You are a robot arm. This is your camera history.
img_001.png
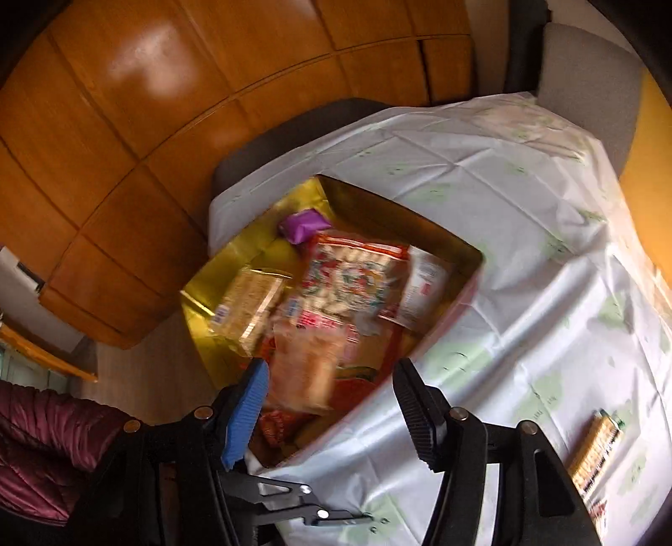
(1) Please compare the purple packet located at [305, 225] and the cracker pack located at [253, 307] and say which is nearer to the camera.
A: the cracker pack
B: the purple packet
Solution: A
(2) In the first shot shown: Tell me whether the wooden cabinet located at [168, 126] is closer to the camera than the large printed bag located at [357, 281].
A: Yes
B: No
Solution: B
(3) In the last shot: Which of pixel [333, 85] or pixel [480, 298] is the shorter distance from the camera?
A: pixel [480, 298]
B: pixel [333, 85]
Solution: A
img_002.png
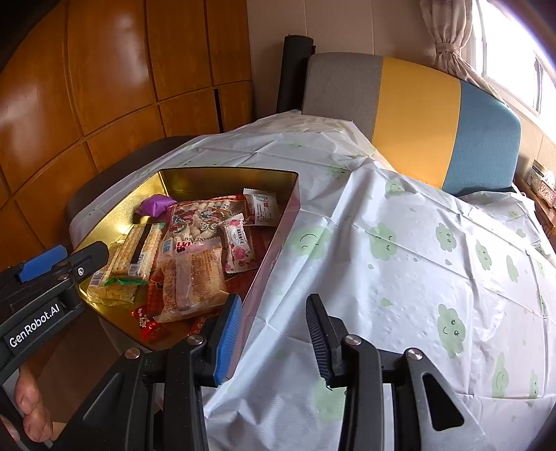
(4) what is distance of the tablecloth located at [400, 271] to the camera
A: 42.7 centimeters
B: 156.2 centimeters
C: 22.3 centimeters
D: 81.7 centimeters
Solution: C
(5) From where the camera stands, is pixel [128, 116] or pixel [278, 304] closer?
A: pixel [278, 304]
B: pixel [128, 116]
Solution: A
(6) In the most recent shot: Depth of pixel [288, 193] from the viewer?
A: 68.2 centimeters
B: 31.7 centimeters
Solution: B
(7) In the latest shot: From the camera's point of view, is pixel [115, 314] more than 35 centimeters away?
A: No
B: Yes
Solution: A
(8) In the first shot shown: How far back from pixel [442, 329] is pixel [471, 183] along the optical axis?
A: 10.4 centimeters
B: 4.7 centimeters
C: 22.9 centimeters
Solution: A
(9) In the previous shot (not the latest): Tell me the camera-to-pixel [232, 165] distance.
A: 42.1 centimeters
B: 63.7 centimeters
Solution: B
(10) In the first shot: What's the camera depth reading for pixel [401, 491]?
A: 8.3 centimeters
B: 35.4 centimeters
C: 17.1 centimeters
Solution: C
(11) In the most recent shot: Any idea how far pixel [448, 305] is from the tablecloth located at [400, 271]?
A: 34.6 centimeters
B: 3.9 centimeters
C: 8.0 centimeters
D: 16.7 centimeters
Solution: C
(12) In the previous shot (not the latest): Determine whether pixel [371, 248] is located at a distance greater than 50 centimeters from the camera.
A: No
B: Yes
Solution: A
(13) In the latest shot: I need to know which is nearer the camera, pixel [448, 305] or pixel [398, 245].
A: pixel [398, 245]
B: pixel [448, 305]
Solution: B
